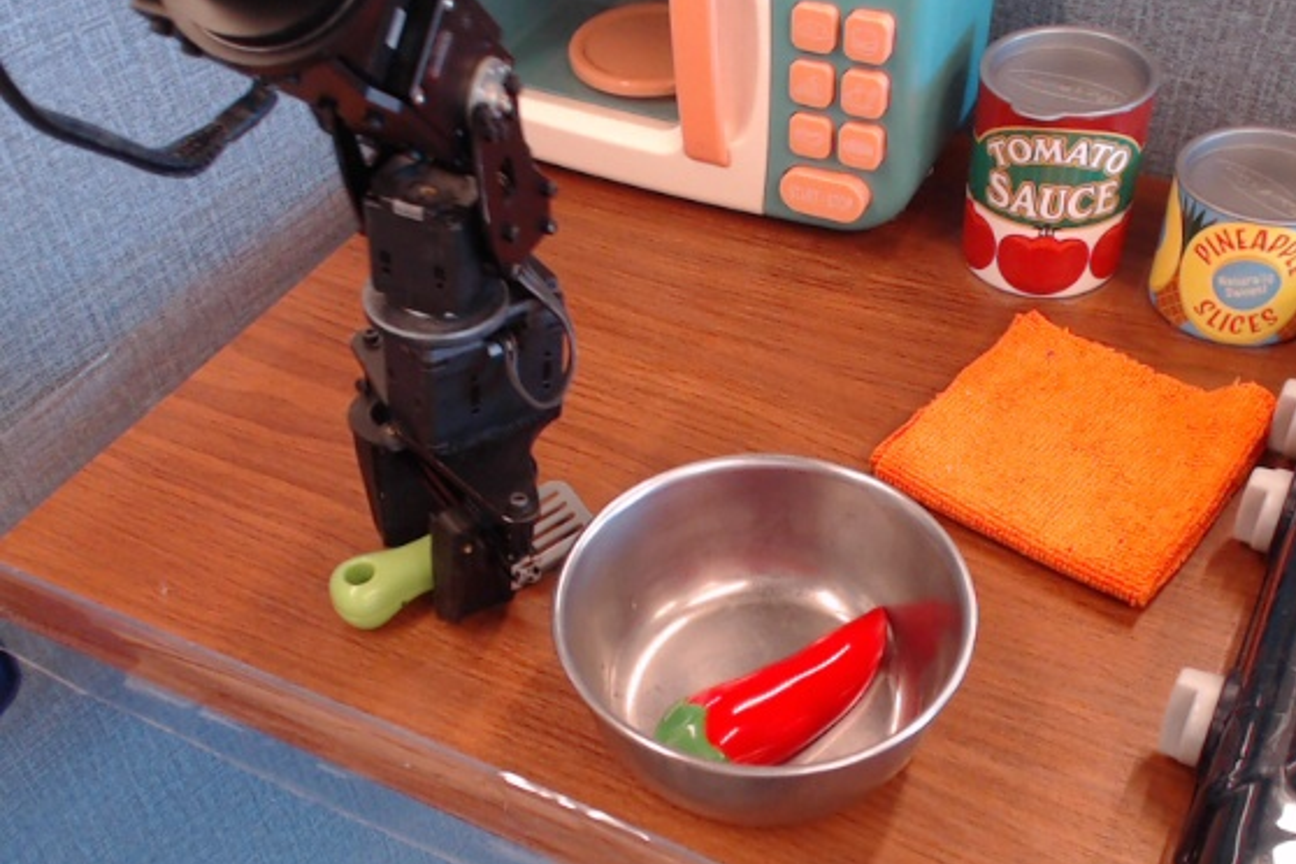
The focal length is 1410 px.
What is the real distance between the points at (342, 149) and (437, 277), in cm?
4.0
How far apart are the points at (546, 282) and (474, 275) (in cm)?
3.0
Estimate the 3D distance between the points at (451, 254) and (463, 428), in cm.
6.2
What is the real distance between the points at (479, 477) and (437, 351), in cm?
4.0
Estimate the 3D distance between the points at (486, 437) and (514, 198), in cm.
7.8
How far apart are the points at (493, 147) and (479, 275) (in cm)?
4.5
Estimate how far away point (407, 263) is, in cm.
37.7
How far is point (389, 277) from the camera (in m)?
0.383
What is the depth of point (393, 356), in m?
0.409
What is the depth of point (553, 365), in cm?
42.2
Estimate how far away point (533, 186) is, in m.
0.383
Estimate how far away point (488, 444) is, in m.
0.420
